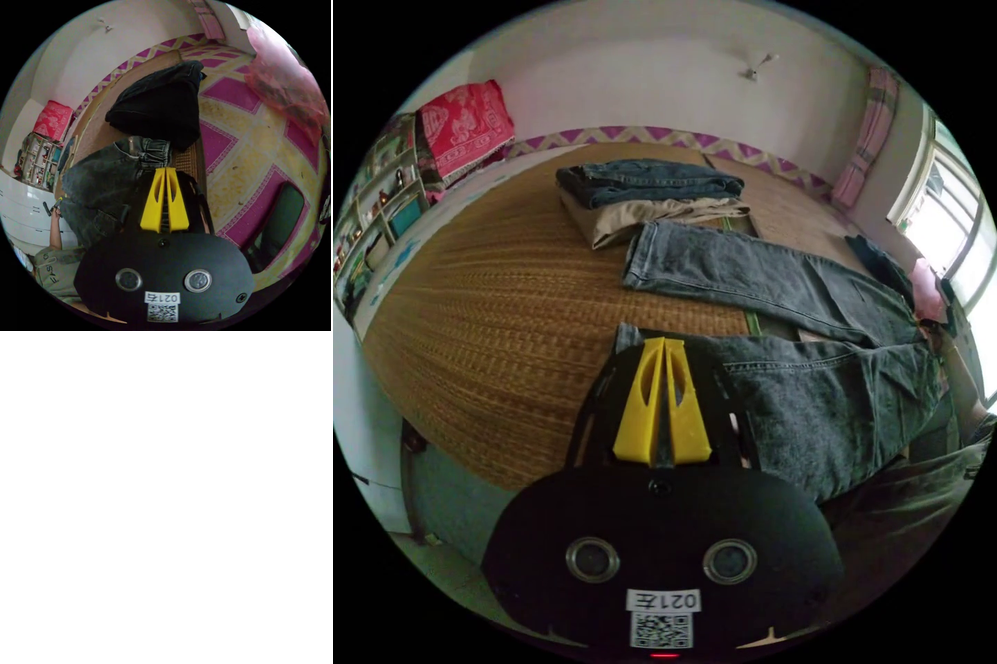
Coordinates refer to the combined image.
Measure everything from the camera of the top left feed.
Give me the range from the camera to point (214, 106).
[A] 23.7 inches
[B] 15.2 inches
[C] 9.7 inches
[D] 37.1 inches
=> C
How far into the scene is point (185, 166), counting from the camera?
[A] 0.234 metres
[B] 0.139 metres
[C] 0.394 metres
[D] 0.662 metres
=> A
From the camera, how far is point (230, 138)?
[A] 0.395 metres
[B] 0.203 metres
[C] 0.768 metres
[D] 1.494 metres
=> B
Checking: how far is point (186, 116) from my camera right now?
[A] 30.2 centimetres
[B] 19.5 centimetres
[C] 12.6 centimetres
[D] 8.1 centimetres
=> B
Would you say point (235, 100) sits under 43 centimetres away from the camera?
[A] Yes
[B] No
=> A
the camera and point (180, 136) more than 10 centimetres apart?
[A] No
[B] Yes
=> B
